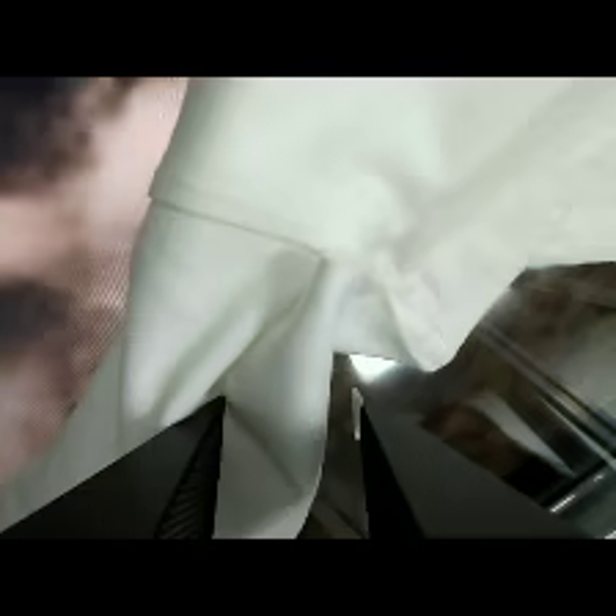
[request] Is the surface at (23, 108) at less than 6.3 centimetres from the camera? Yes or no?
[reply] no
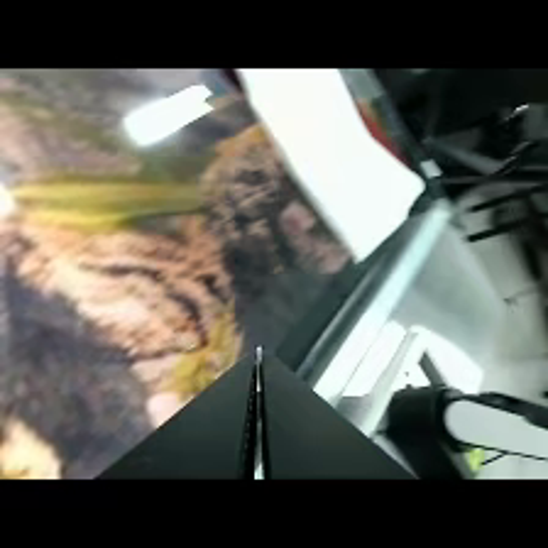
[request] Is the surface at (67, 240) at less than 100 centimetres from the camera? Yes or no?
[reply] yes
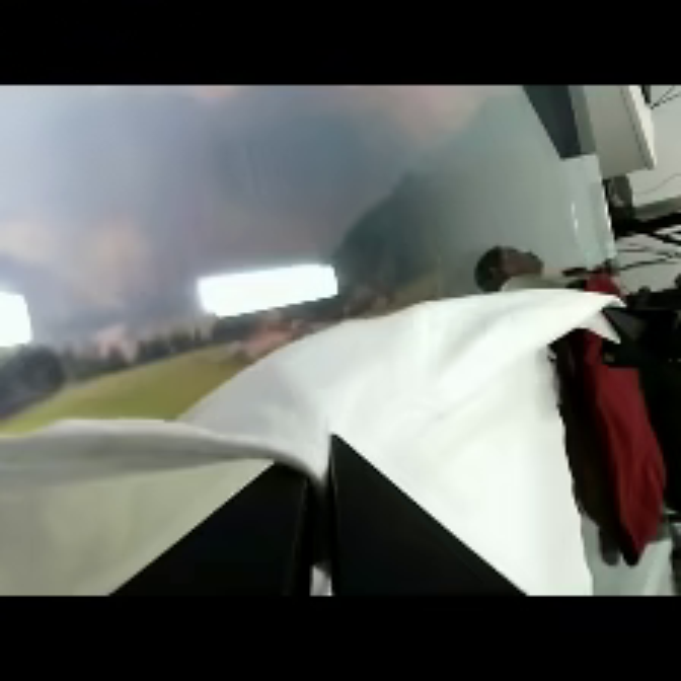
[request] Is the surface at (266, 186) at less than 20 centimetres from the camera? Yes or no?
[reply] no
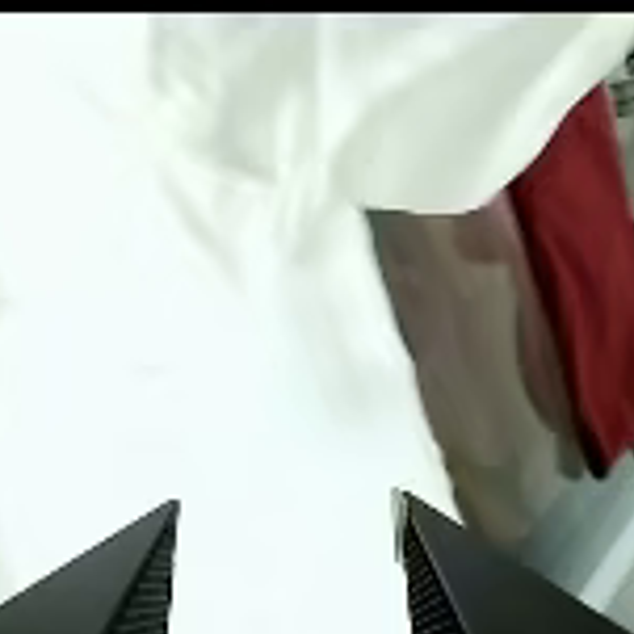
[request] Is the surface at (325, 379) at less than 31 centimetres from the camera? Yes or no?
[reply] no
